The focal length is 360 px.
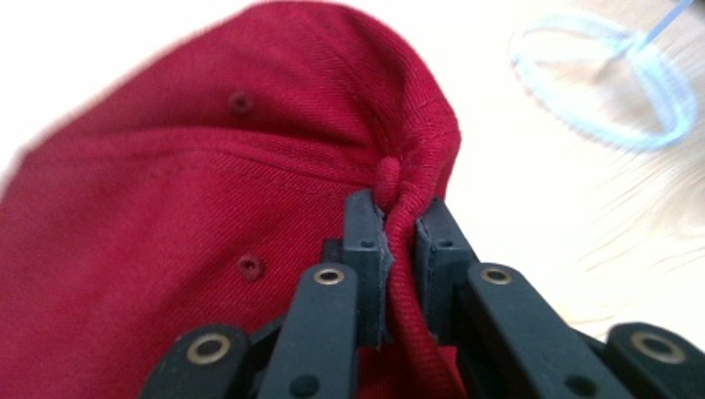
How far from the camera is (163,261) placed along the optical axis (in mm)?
106

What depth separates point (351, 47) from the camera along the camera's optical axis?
141mm

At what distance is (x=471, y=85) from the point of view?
0.243 metres

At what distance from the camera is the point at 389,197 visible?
10.6cm

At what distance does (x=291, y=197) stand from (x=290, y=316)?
79 millimetres

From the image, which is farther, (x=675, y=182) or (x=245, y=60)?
(x=675, y=182)

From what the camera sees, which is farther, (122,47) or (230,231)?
(122,47)

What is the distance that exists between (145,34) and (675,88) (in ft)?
1.295

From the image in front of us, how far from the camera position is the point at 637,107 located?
0.267 metres

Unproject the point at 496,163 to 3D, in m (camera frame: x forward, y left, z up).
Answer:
(0.208, -0.083, 0.021)

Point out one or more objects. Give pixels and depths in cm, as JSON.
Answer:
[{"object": "red cap", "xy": [207, 192], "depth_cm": 12.3}]

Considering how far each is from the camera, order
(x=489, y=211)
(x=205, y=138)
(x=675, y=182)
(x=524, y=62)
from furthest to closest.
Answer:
(x=524, y=62), (x=675, y=182), (x=489, y=211), (x=205, y=138)

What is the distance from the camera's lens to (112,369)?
9.2 cm

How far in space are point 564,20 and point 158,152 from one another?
1.147ft

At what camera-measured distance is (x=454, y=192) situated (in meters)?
0.191

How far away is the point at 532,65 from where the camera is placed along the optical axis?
26.8 cm

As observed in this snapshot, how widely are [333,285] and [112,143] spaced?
114 millimetres

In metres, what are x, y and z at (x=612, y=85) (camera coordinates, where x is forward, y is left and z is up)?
(0.277, -0.201, 0.088)
